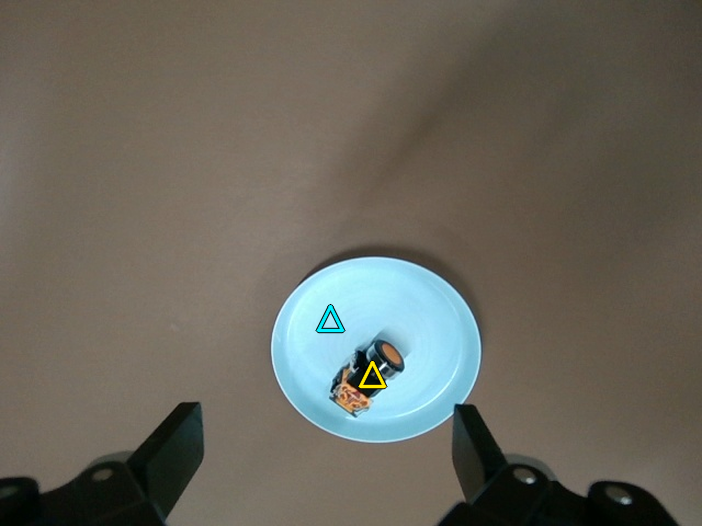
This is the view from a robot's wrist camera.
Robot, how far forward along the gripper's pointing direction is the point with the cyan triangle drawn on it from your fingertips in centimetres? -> 22
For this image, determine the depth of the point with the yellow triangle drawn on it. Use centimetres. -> 37
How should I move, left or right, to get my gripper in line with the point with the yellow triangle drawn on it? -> right
